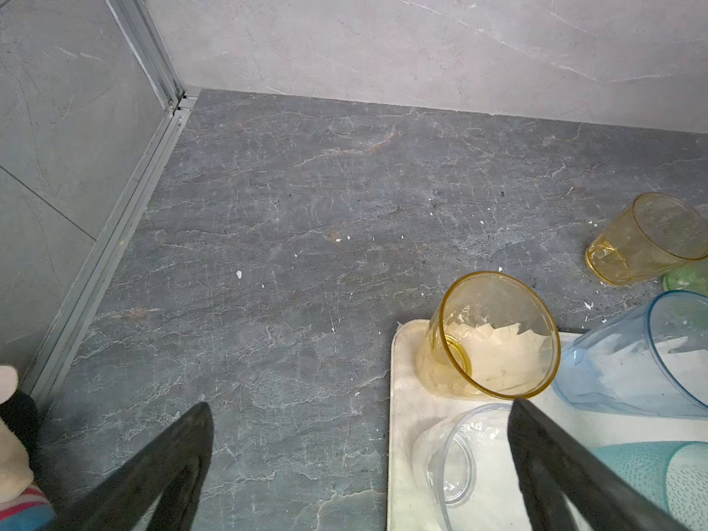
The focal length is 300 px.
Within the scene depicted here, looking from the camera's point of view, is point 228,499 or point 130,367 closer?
point 228,499

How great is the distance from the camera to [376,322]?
0.351 m

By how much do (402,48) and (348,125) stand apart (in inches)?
5.46

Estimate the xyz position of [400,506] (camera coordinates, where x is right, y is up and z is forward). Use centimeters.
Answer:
(4.2, -20.4, 27.7)

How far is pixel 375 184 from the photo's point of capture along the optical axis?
44.0 cm

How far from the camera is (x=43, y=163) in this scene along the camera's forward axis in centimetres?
35.8

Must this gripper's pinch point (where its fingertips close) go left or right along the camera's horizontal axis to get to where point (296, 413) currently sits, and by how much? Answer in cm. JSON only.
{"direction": "left", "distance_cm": 6.0}

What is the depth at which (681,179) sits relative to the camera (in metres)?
0.463

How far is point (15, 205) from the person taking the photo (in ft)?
1.099

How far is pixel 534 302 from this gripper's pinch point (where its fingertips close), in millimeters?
175

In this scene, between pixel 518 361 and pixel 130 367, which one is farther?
pixel 130 367

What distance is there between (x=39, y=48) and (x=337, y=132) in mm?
363

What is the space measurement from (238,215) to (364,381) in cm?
26.3

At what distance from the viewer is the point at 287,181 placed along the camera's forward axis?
17.26 inches

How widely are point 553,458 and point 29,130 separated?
52.8cm

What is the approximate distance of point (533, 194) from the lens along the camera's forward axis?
1.446 ft

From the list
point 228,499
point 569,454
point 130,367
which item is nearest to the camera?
point 569,454

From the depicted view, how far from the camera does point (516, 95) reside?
50.8cm

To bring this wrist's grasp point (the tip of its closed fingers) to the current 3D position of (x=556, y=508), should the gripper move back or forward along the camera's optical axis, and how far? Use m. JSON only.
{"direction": "back", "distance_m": 0.023}

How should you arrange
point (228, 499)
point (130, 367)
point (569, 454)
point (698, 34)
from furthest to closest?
point (698, 34) > point (130, 367) > point (228, 499) > point (569, 454)

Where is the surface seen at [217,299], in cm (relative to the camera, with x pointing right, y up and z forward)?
(-16.1, -3.7, 35.9)

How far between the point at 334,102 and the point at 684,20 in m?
0.525

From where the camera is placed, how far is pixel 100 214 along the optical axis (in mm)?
442

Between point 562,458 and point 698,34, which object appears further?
point 698,34

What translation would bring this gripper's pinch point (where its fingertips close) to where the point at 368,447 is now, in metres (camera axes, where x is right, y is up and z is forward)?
(0.012, -0.119, 0.201)

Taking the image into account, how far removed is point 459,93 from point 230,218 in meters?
0.434

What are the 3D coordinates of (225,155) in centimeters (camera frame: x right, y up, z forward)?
(-19.7, 16.0, 45.9)
